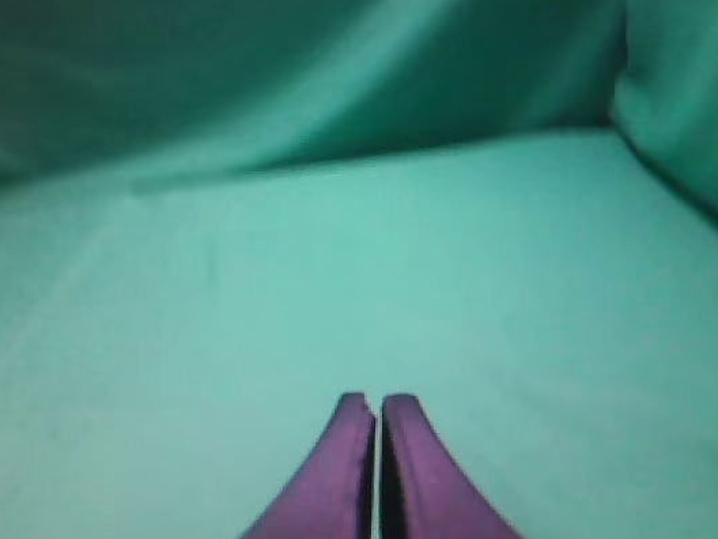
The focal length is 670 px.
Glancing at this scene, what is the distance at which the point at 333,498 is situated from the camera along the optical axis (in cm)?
8.2

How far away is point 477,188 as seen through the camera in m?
0.573

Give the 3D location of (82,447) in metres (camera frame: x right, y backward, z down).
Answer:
(-0.156, -0.389, 0.100)

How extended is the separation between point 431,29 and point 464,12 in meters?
0.034

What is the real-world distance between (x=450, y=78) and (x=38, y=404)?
0.460 meters

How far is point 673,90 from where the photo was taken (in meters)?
0.510

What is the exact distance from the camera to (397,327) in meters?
0.432

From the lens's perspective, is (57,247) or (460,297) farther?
(57,247)

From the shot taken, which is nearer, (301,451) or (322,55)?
(301,451)

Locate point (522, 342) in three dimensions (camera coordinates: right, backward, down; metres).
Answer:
(0.098, -0.398, 0.043)

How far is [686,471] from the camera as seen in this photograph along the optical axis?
1.003 ft

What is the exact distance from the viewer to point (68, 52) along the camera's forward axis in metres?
0.643

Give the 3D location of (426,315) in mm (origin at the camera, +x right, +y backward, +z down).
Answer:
(44, -436, 30)

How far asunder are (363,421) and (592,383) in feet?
0.950

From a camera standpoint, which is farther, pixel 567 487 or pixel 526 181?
pixel 526 181

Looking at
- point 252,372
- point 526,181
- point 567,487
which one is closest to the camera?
point 567,487

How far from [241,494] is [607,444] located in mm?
182

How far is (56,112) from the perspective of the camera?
67.8 centimetres

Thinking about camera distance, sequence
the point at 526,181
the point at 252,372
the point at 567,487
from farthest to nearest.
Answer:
1. the point at 526,181
2. the point at 252,372
3. the point at 567,487

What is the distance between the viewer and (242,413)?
391mm

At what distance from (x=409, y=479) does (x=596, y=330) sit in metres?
0.337

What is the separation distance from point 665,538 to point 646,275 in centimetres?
19.3

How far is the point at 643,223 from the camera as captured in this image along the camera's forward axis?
1.578 ft
